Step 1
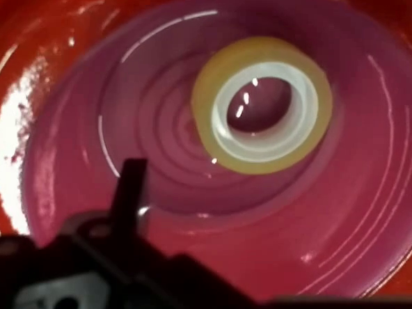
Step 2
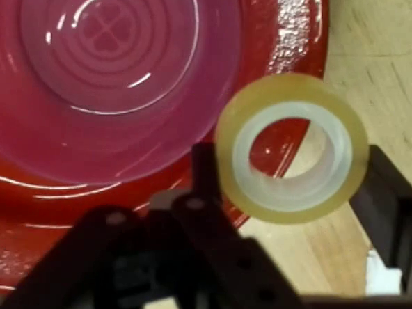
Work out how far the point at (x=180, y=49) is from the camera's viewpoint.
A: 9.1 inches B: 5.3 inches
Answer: A
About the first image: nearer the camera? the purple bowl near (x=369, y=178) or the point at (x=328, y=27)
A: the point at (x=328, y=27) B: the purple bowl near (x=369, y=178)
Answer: A
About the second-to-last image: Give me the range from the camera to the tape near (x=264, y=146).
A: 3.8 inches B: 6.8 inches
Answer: B
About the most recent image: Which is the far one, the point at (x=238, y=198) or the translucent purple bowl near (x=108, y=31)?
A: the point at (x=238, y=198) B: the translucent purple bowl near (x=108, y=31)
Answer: B
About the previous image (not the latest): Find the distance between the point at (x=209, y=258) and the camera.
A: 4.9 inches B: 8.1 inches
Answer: B
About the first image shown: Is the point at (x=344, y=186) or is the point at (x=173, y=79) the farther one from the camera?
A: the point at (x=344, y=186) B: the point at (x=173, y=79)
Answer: A
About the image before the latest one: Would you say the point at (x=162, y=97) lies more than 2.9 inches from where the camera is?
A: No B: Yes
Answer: B
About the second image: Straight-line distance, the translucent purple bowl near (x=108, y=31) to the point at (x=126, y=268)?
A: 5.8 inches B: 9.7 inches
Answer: A
